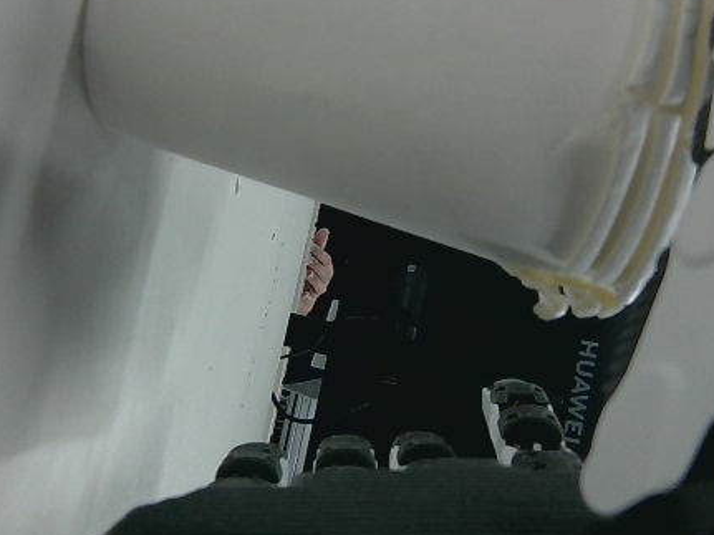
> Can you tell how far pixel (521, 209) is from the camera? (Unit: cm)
I'd estimate 13.2cm.
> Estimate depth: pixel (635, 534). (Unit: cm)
It's roughly 7.2cm from the lens.
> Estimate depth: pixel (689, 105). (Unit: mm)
120mm or so.
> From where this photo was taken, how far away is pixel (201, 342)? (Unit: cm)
About 31.3cm.
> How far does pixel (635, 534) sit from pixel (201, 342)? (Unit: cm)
Looks like 25.6cm.
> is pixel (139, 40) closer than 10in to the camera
Yes
